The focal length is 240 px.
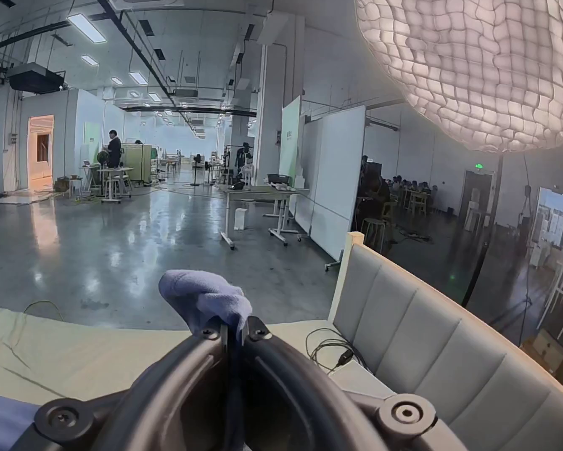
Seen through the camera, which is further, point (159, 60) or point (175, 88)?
point (175, 88)

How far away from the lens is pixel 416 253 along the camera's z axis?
3.77 m

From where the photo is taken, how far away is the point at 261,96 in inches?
207.30

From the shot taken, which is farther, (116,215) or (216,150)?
(216,150)

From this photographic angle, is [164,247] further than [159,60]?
No

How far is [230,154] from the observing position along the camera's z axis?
6.28m

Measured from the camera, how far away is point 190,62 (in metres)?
5.76

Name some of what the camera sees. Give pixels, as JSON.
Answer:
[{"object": "padded headboard", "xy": [441, 354]}, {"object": "large round lamp", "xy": [472, 23]}]

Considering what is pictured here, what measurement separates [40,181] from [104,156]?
2.63m

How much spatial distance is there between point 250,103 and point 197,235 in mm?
5000

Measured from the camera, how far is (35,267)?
1.49 m

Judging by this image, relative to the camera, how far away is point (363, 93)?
6224 mm

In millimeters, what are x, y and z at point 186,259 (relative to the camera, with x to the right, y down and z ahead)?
(-1018, 377, 2444)

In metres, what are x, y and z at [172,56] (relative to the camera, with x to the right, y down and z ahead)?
(-2.962, -5.022, 5.346)

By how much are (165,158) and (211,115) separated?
1.81 m

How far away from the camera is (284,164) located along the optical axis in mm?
4036

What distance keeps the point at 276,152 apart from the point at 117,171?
386.1 cm

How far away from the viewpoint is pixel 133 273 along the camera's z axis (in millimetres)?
1937
